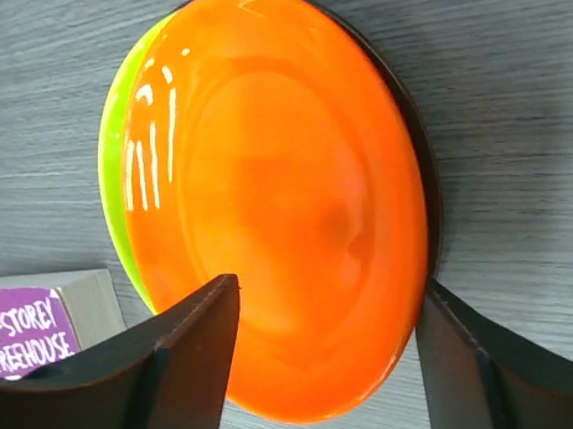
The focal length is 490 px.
Suppose the lime green plate seen at (112, 124) gets flicked horizontally so it crosses the whole picture before leaving. Does it go left or right?
right
Would shoving the lime green plate seen at (112, 124) leftward bring it closer to the middle of the picture?
no
